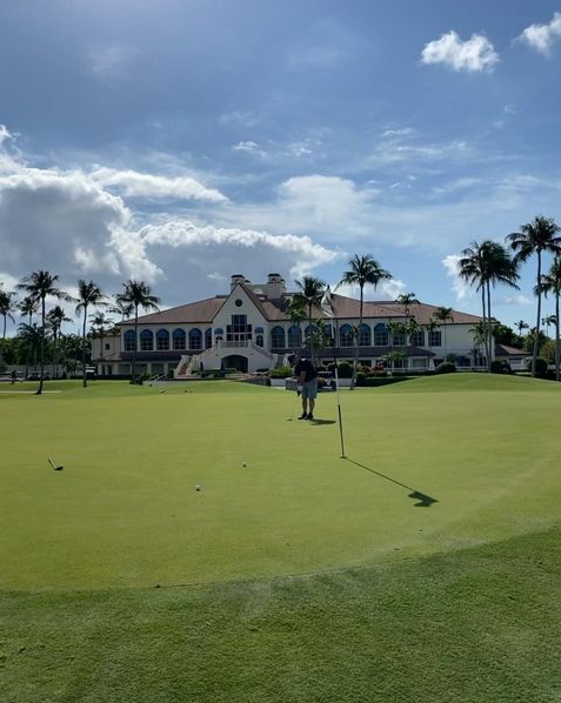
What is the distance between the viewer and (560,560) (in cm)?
525

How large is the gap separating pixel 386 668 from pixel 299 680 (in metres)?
0.53

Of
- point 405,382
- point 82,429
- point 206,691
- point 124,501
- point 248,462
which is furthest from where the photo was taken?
point 405,382

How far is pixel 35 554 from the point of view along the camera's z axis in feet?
18.4

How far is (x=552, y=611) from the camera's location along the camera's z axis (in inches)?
173

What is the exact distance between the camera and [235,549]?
222 inches

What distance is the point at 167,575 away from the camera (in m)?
5.02

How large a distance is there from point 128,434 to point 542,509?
1136 cm

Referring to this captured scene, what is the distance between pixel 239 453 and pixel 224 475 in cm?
232

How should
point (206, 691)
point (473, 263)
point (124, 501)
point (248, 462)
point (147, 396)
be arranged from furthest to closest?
point (473, 263)
point (147, 396)
point (248, 462)
point (124, 501)
point (206, 691)

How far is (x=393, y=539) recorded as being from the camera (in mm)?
5835

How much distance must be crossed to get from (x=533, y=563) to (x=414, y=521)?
1.44m

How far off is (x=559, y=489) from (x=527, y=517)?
1.56 metres

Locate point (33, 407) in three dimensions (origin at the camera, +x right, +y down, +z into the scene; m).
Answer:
(-12.55, 2.85, 32.38)

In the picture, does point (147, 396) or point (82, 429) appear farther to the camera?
point (147, 396)

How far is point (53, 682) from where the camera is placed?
11.9 ft

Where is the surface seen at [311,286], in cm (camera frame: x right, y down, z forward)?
(380, -810, 7920)

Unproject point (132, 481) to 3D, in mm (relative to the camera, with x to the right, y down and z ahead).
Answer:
(-2145, 1883, 9217)

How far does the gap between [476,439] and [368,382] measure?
48.2 meters

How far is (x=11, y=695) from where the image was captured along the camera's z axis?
3540 mm

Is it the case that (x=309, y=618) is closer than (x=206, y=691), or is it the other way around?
(x=206, y=691)

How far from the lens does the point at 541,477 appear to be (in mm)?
8571

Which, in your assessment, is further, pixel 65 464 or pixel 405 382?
pixel 405 382
